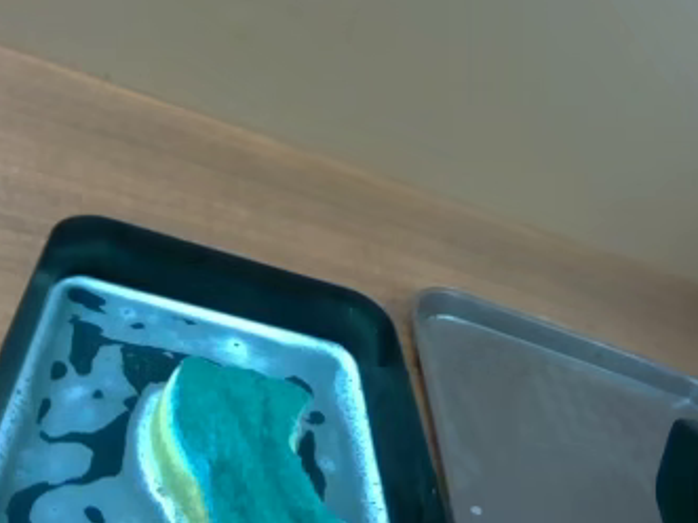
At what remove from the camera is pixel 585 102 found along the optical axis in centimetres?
64.4

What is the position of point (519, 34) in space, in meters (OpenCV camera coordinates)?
(0.150, -0.199, 0.595)

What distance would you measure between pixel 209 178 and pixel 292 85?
0.444ft

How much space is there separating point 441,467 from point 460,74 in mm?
368

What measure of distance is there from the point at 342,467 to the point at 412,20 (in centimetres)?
39.0

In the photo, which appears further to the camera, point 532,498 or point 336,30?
point 336,30

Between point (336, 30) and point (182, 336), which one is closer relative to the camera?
point (182, 336)

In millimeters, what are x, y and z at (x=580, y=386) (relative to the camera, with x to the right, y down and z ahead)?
(164, 88, 500)

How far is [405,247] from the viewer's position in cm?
55.7

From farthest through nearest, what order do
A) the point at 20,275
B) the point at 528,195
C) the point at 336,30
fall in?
the point at 528,195 → the point at 336,30 → the point at 20,275

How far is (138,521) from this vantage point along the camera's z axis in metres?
0.27

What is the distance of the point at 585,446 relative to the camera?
44.1 cm

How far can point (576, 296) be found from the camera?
625 mm

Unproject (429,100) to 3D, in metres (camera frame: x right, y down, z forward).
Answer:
(0.073, -0.148, 0.621)

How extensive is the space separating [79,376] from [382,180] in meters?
0.39

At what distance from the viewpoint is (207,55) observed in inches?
22.34

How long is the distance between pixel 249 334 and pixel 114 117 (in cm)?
24.3

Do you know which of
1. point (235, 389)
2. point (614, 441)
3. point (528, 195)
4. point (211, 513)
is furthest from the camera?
point (528, 195)

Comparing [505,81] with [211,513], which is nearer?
[211,513]

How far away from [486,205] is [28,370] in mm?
500

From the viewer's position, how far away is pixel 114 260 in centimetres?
35.8

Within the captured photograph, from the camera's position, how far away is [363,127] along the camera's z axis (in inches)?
24.74

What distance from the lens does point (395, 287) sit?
50.2cm
